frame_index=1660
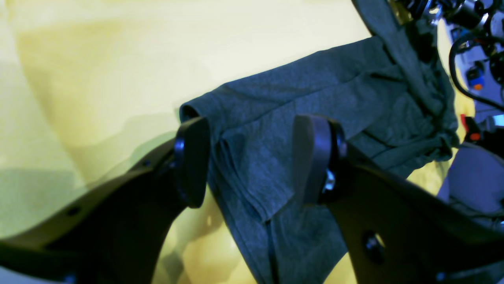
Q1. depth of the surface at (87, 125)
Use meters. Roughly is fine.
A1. 0.11 metres.

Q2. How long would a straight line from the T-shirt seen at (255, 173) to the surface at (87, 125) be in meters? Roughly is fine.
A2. 0.10 metres.

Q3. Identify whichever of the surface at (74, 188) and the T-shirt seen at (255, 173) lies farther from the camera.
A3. The T-shirt seen at (255, 173).

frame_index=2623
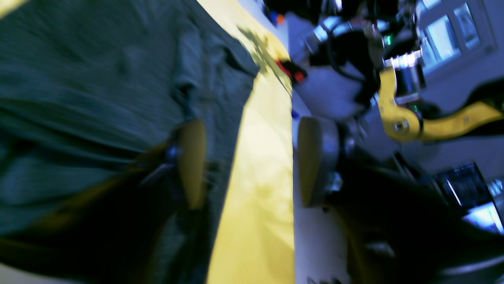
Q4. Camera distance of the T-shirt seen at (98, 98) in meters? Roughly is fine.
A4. 0.15 metres.

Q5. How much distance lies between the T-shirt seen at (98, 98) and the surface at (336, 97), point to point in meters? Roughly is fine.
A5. 1.46 metres.

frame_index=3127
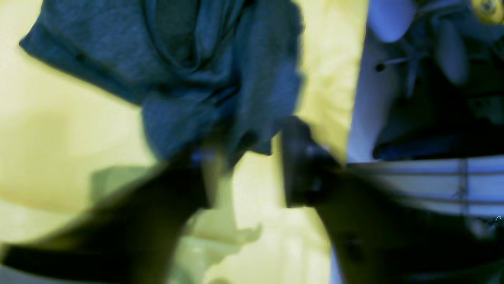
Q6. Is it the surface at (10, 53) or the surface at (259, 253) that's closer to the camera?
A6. The surface at (10, 53).

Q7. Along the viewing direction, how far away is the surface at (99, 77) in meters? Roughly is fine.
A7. 0.16 metres.

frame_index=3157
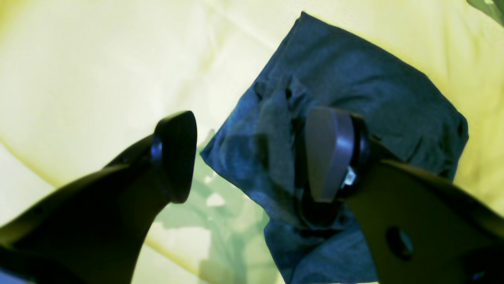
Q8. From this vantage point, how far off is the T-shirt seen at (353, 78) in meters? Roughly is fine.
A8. 0.22 metres.

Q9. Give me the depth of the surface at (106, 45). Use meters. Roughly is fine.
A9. 0.22 metres.

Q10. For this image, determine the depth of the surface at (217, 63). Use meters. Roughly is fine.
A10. 0.23 metres.

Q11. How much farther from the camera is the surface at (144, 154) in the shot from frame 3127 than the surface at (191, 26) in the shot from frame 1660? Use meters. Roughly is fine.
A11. 0.03 metres.

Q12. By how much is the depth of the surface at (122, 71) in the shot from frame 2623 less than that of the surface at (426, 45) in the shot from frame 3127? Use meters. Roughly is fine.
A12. 1.95 metres.

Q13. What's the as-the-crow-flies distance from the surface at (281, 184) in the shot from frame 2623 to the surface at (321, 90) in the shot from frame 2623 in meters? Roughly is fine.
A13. 1.28 metres.

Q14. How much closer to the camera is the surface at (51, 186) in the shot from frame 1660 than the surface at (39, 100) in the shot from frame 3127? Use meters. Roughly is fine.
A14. 0.05 metres.

